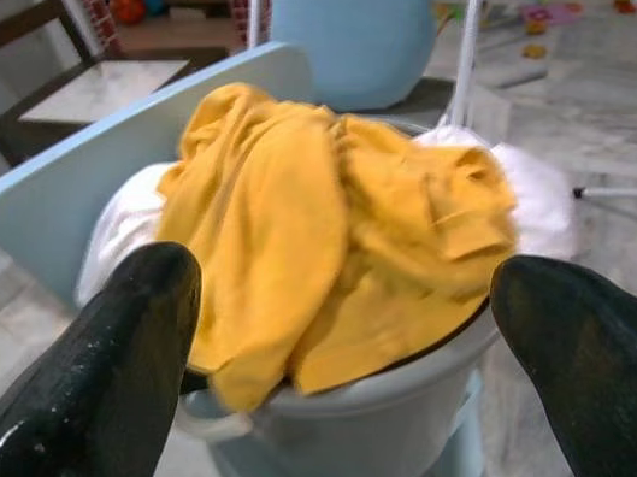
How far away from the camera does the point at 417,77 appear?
86.5cm

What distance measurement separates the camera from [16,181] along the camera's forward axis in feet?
1.383

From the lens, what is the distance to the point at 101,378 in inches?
2.41

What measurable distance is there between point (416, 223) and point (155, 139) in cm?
30.9

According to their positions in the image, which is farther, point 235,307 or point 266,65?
point 266,65

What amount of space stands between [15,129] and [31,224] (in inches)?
26.51

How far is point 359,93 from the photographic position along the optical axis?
2.842 feet

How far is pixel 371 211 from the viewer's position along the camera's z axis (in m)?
0.311

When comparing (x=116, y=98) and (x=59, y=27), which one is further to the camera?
(x=59, y=27)

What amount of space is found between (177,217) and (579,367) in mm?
297

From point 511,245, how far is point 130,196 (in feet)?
1.026

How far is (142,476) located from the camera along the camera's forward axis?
7.4 cm

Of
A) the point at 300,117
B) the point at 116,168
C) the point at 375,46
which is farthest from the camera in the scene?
the point at 375,46

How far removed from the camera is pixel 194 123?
1.451 feet

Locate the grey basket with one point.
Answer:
(382, 424)

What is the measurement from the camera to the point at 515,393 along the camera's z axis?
2.969ft

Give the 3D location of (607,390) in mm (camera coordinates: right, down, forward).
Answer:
(42, 22, 70)

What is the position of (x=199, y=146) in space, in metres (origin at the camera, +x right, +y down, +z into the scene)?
(-0.098, -0.075, 0.405)
